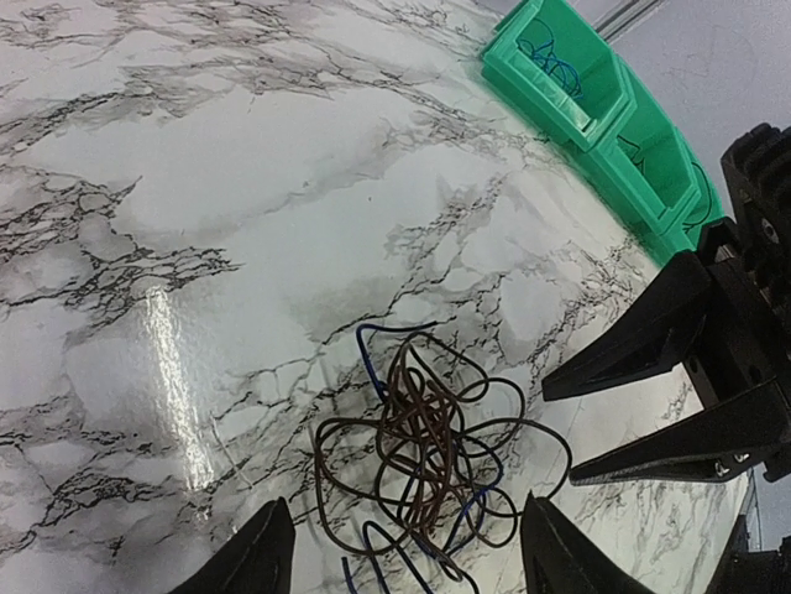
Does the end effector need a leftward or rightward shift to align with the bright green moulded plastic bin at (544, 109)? right
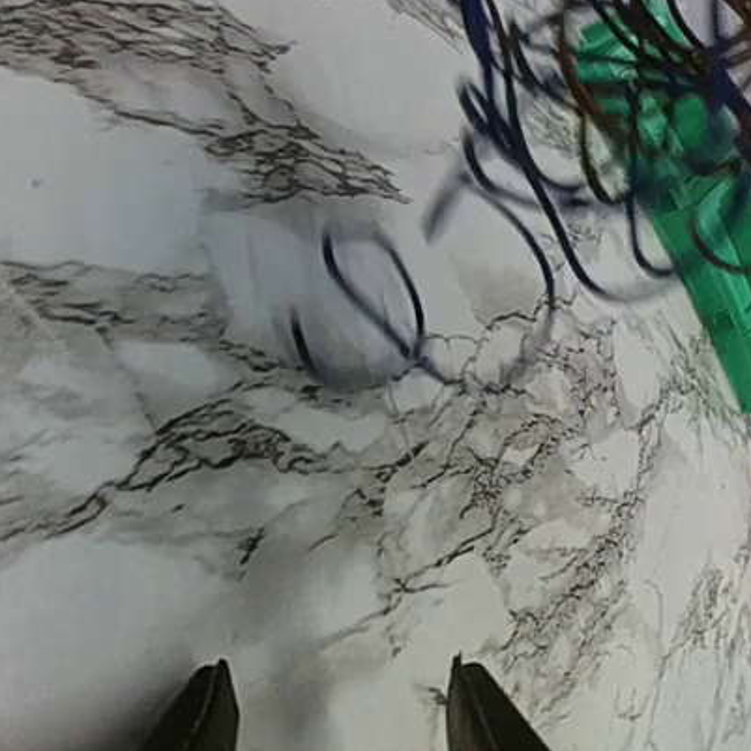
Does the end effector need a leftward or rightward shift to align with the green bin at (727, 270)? right
